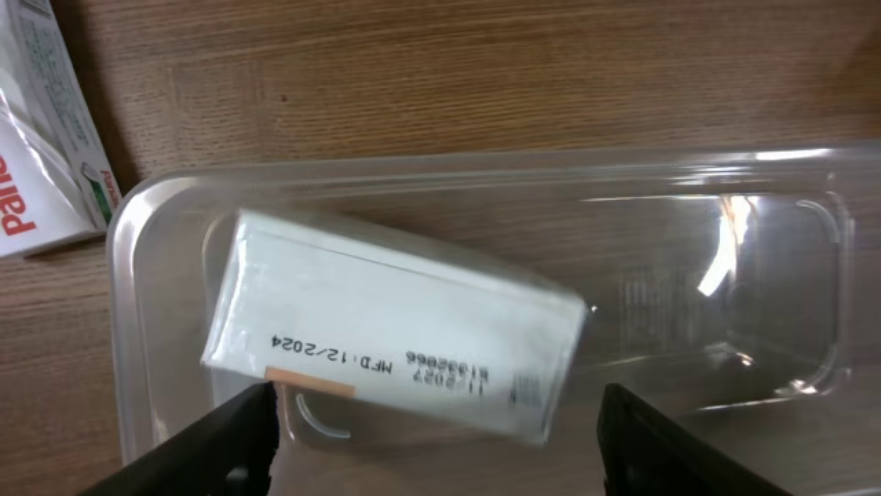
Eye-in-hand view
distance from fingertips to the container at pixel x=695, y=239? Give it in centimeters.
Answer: 18.7
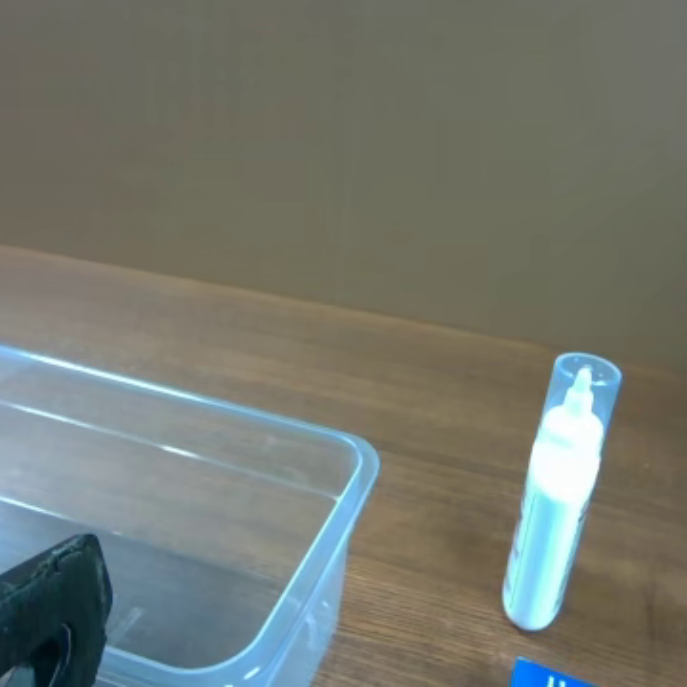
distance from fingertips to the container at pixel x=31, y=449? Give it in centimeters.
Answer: 38.6
